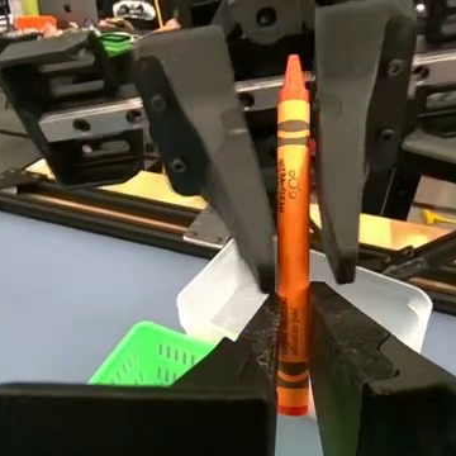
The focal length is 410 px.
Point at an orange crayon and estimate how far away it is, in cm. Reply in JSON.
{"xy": [291, 215], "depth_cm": 10.1}
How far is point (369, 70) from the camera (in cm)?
11.6
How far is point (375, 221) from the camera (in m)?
0.576
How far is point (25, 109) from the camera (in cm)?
14.3
